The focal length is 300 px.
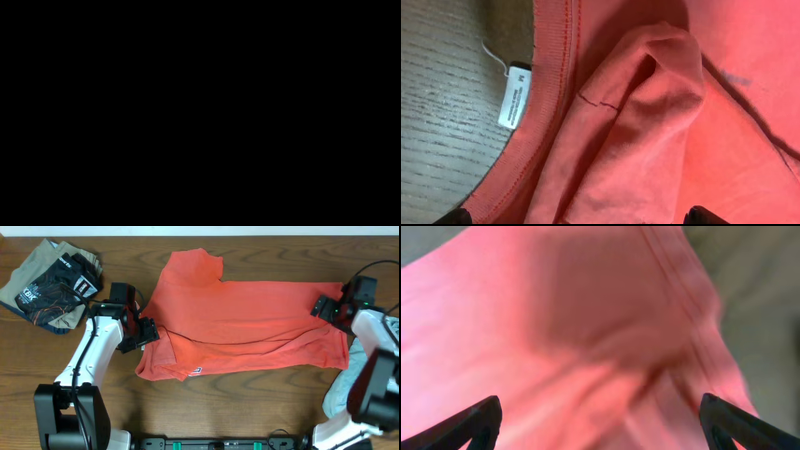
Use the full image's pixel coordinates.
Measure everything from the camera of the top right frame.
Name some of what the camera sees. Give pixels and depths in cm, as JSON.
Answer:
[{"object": "doubled-over sleeve", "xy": [633, 162], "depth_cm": 15.7}]

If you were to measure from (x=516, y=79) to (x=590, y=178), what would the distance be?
63mm

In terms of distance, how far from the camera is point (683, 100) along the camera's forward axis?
0.152 meters

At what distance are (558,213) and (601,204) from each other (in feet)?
0.085

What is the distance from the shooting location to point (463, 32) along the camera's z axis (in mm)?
138

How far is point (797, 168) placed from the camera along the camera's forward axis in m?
0.217

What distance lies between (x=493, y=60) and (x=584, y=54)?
0.150 feet

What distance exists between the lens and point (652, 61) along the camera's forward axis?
15.3cm

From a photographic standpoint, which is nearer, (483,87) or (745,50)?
(483,87)

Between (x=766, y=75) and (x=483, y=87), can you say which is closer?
(x=483, y=87)

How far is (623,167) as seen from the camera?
15.6cm

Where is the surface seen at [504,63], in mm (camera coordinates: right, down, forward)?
(-48, -24, 148)

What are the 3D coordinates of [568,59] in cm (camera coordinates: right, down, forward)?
(-1.7, -2.7, 15.4)

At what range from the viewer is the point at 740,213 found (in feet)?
0.722

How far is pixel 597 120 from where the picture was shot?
0.519ft

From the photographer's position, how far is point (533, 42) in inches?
5.81

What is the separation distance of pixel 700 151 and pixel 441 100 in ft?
0.492

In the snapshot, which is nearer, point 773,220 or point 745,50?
point 745,50
